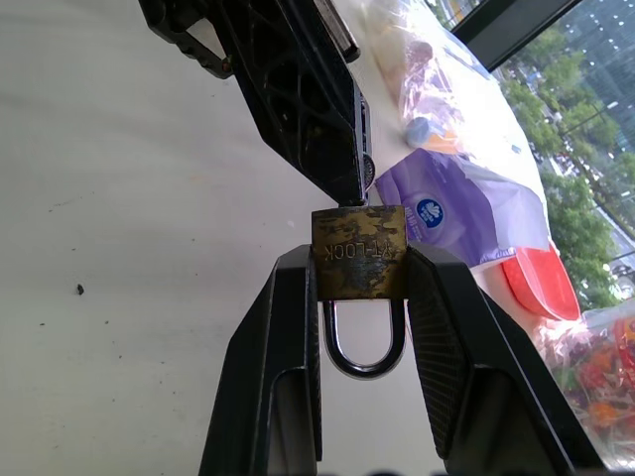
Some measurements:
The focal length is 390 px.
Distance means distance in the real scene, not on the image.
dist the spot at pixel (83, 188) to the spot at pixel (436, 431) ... 0.21 m
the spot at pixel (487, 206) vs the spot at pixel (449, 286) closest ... the spot at pixel (449, 286)
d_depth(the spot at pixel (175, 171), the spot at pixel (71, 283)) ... 0.07 m
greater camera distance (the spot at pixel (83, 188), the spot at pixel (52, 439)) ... the spot at pixel (83, 188)
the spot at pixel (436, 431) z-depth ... 0.08 m
